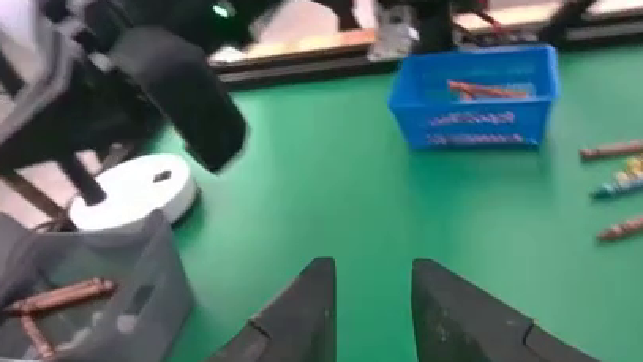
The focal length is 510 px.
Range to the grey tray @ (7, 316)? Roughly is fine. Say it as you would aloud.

Forty-four centimetres.

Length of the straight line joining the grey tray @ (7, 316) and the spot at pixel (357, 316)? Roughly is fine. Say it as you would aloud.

Thirty-one centimetres.

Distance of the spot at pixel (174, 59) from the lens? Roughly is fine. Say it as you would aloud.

Nineteen centimetres.

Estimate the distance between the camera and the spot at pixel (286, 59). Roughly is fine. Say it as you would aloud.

Seventy-seven centimetres.

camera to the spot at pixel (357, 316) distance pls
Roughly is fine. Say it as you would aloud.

Thirty-six centimetres.

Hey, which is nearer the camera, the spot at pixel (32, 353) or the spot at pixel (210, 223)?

The spot at pixel (32, 353).

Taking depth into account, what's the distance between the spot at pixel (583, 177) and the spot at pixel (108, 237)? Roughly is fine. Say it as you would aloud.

Forty centimetres.

